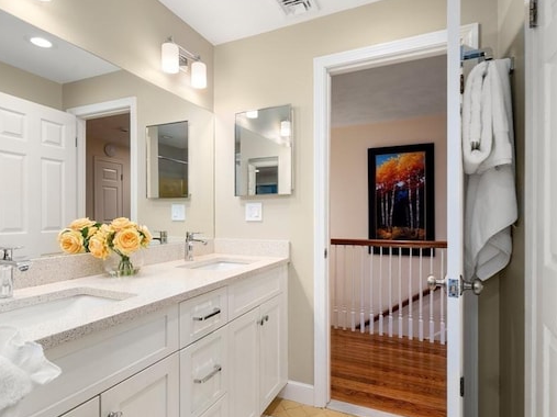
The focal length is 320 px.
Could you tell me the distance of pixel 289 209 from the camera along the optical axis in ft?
6.87

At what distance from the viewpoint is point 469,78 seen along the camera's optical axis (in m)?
1.41

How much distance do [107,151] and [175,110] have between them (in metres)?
0.57

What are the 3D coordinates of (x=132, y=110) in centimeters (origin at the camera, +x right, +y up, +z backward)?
(-78, 53, -174)

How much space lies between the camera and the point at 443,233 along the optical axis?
12.9 feet

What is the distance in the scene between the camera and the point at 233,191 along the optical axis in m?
2.27

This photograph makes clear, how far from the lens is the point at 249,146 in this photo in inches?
87.2

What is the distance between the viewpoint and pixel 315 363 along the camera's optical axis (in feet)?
6.51

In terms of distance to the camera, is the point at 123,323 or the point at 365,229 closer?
the point at 123,323

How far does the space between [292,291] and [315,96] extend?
124 centimetres

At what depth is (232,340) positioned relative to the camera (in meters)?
1.47

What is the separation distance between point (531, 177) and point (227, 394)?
1468mm

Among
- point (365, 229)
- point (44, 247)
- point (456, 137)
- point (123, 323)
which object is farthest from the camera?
point (365, 229)

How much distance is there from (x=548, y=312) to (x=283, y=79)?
1.80 m

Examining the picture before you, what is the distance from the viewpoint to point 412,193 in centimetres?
406

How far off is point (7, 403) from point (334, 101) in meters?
3.57

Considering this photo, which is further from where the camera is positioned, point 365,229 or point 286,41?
point 365,229

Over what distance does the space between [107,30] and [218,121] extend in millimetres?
875

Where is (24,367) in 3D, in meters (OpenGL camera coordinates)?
(-0.33, -0.21, -0.42)

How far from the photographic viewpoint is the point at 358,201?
4399 mm

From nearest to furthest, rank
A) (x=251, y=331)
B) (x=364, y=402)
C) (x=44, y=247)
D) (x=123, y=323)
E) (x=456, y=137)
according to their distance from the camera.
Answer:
(x=123, y=323), (x=456, y=137), (x=44, y=247), (x=251, y=331), (x=364, y=402)

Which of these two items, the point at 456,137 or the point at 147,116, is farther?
the point at 147,116

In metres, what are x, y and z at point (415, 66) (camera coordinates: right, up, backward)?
(1.14, 1.18, -2.72)
